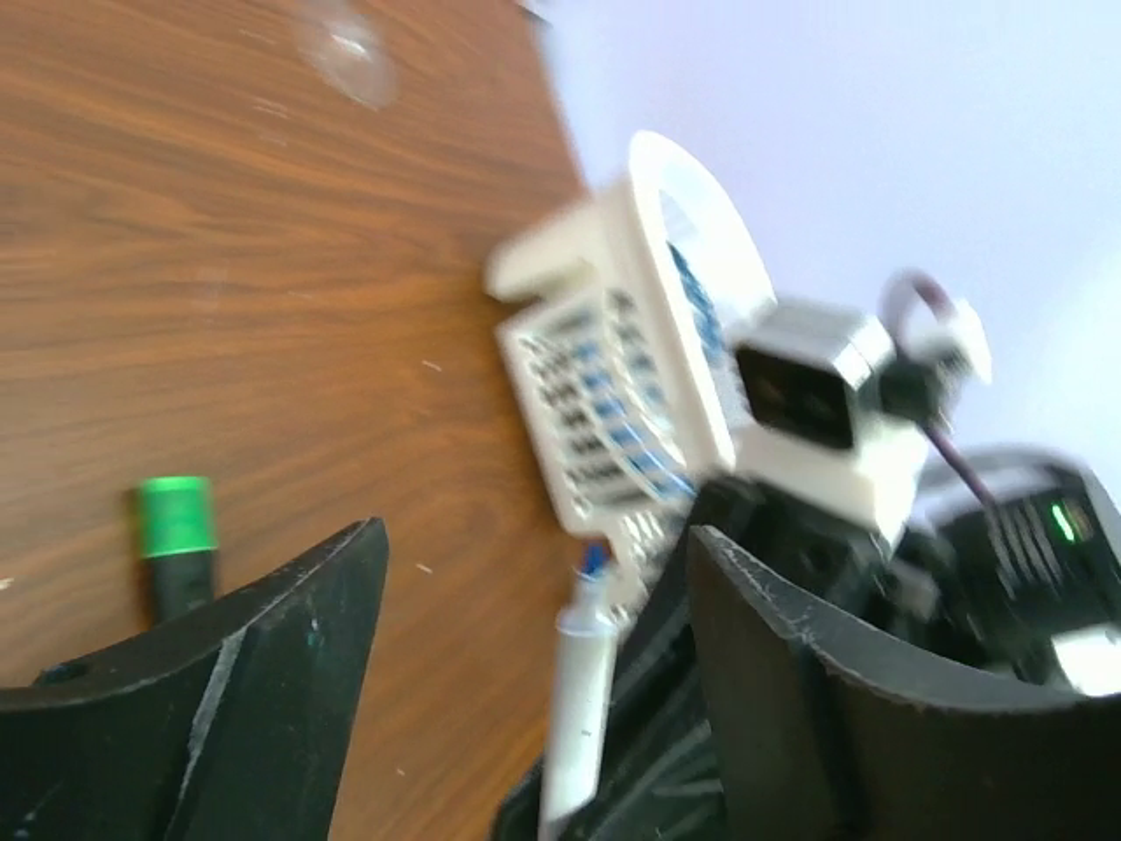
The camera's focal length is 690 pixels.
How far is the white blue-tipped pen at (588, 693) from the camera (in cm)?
16.6
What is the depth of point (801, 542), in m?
0.192
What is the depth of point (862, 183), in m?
0.715
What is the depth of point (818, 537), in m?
0.190
